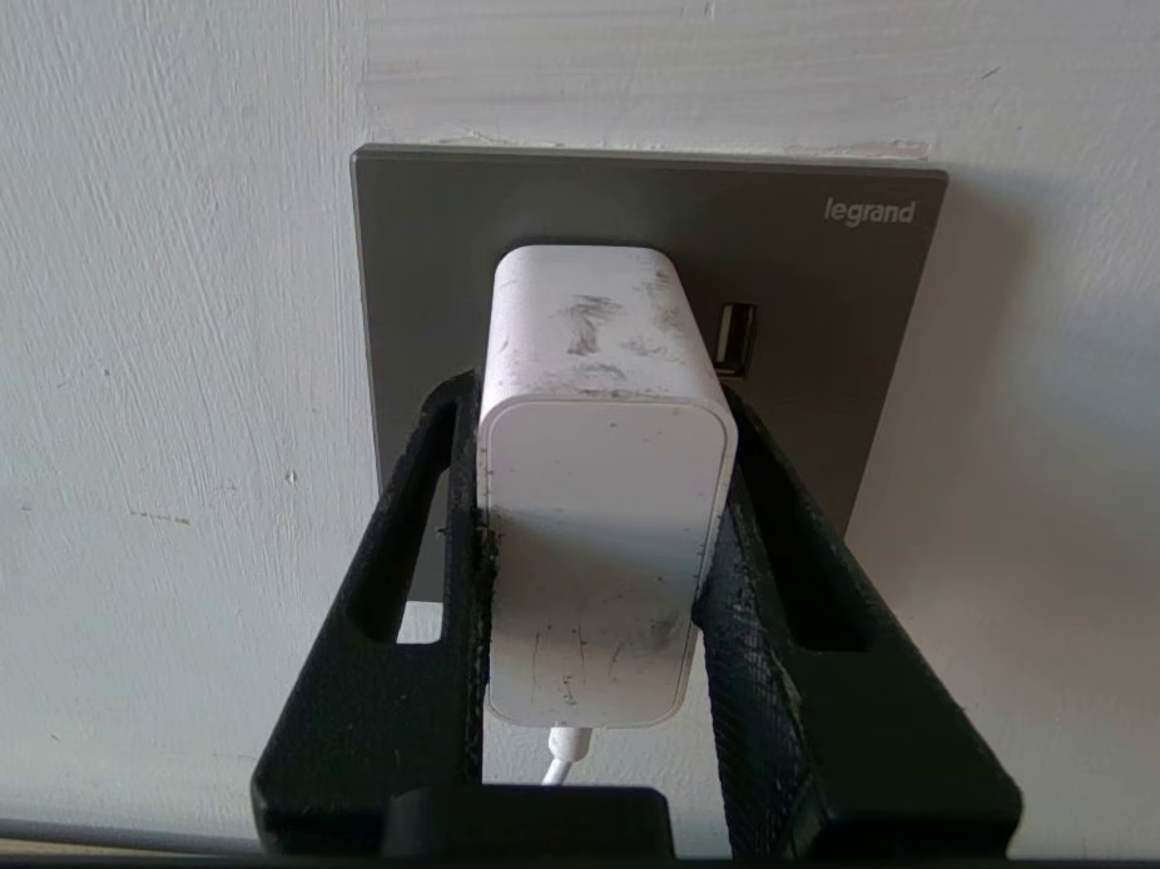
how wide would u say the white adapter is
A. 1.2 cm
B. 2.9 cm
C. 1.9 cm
B. 2.9 cm
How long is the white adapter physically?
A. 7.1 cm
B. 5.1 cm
A. 7.1 cm
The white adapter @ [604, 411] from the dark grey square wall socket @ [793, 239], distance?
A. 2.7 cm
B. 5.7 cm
B. 5.7 cm
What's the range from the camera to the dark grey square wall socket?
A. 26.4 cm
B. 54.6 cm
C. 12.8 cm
C. 12.8 cm
